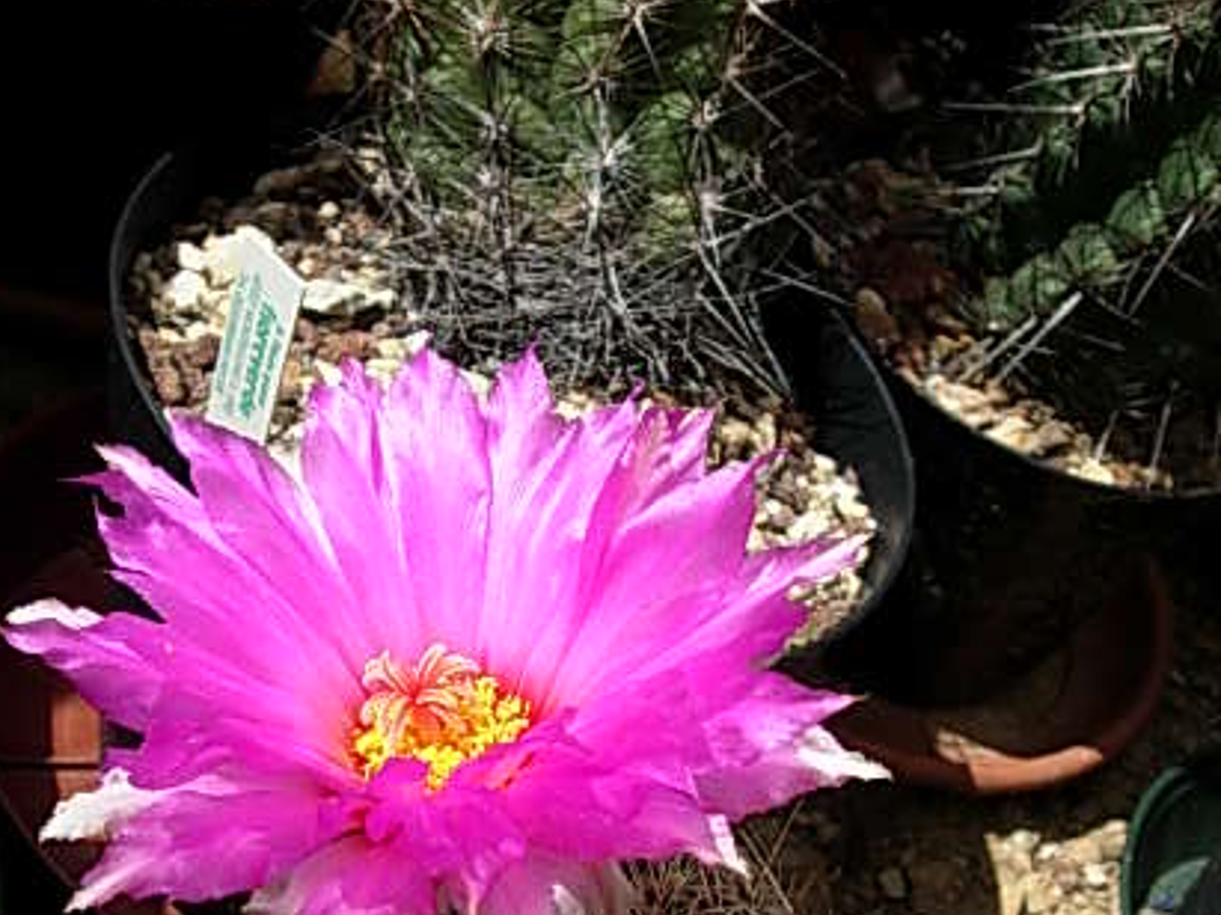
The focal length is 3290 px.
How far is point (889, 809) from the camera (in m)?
0.812
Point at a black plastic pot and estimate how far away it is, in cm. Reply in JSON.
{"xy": [69, 90], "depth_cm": 80.2}
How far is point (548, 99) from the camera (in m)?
0.695
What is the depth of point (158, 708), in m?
0.464
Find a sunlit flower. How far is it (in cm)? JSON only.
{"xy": [435, 672], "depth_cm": 49.5}
